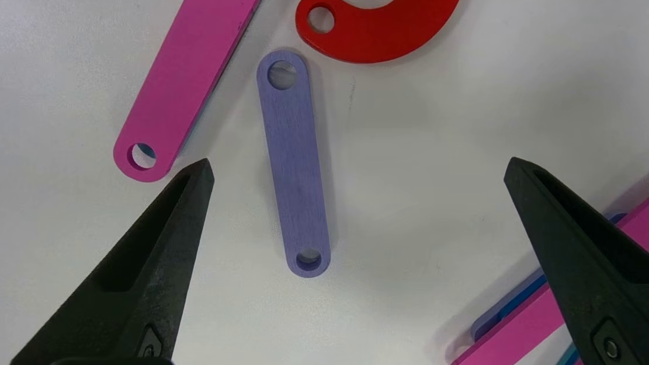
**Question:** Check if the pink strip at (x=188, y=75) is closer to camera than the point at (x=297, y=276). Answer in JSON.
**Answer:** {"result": true}

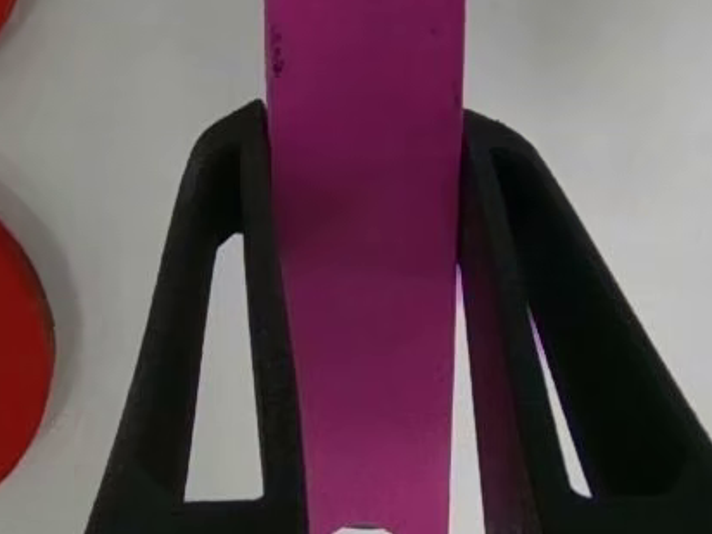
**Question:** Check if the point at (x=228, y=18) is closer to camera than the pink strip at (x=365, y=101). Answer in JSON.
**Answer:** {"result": false}

